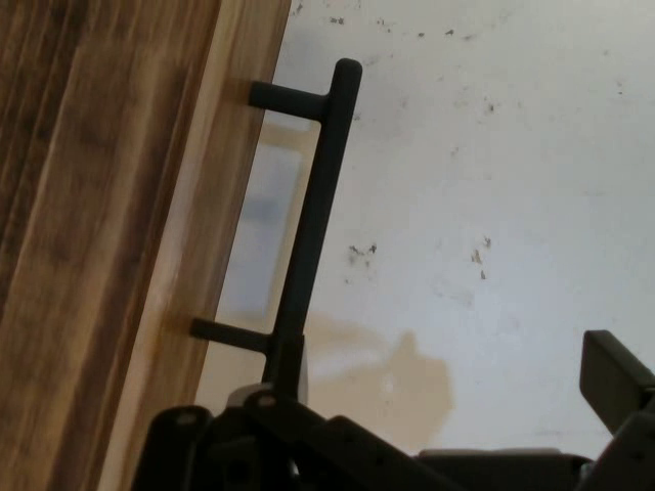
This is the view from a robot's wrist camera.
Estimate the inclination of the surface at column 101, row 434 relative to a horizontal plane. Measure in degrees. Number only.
59
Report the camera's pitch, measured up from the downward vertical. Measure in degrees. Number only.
7
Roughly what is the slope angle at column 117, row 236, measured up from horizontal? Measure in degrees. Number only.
3
